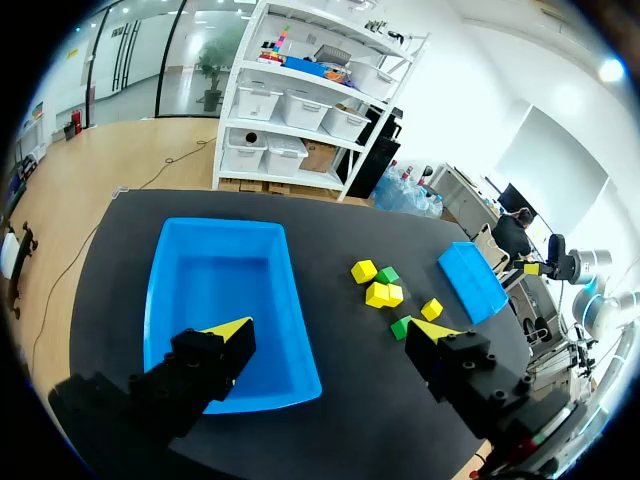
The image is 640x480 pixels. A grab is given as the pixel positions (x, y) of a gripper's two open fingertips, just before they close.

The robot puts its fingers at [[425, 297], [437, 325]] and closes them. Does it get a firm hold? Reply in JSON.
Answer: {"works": true}

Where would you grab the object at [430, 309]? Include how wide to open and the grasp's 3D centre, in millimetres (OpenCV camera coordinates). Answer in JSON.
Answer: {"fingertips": [[420, 303], [436, 319]], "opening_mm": 54, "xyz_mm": [205, 139, 388]}

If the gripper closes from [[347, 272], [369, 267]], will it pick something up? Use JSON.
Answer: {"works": true}

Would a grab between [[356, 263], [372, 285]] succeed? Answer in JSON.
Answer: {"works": true}

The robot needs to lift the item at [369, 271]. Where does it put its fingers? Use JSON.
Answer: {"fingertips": [[352, 263], [361, 288]]}

